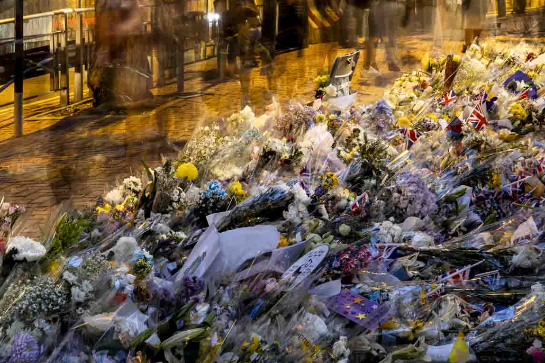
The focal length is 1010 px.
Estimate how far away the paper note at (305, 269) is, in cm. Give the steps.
Opposite edges: (284, 285), (328, 245)
Actual size: about 17.6 cm
Apparent size = sqrt((328 - 284)^2 + (285 - 245)^2) = 59 px
Depth = focal length * actual size / apparent size = 1010 * 17.6 / 59 = 301.3 cm
